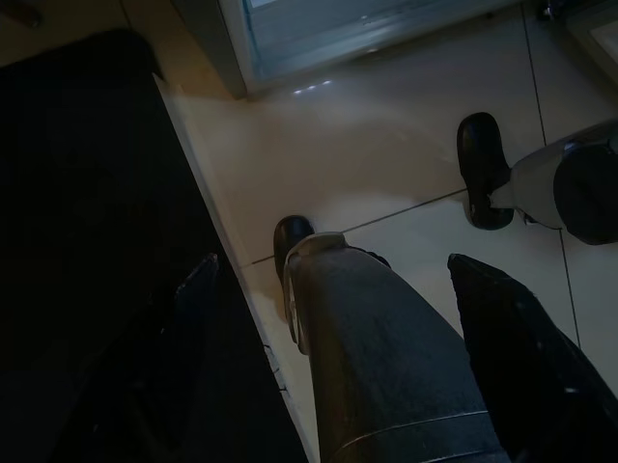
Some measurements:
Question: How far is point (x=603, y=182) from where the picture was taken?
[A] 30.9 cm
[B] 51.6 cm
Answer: [A] 30.9 cm

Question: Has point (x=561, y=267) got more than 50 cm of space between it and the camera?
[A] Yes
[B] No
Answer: [A] Yes

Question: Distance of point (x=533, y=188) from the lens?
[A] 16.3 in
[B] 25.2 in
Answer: [A] 16.3 in

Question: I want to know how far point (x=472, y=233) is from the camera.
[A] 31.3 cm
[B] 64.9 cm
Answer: [B] 64.9 cm

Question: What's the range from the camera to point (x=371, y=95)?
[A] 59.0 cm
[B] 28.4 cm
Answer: [A] 59.0 cm

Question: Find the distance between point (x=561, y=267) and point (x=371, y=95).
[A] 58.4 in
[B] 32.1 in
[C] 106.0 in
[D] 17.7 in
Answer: [D] 17.7 in

